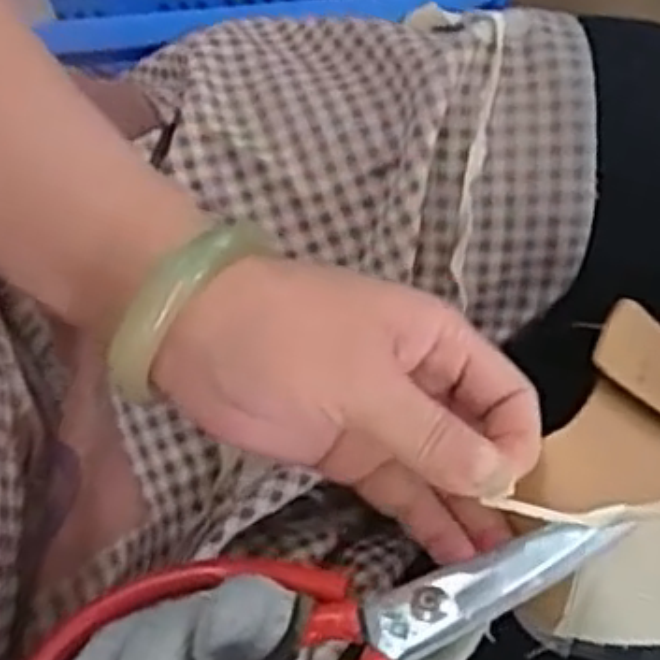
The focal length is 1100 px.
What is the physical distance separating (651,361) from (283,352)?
0.146 m

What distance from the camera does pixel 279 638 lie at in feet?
1.042

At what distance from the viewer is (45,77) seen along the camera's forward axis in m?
0.367

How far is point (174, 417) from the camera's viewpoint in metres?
0.437

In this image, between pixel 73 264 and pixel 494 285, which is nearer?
pixel 73 264

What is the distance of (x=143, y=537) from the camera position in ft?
1.339

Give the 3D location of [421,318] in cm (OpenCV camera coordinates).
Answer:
(2.9, -0.4, 34.3)

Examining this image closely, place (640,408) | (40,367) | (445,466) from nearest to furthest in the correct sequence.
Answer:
1. (445,466)
2. (640,408)
3. (40,367)

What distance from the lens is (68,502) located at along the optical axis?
0.380 metres

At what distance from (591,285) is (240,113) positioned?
18.6cm

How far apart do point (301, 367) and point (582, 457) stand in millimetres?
100

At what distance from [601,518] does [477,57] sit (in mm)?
193

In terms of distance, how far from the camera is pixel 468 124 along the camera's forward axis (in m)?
0.428

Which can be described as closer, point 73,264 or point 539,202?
point 73,264

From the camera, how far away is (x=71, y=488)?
1.251 feet

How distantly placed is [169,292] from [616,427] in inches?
6.05

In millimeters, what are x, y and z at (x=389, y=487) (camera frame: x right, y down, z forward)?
(20, 51, 362)

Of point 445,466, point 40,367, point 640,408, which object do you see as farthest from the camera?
point 40,367

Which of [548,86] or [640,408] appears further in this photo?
[548,86]

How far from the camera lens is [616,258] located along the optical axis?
1.665 ft

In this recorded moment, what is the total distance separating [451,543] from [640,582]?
0.061 metres

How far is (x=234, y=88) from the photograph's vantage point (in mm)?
462

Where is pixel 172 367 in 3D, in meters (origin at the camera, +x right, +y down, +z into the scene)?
(-0.046, 0.011, 0.336)
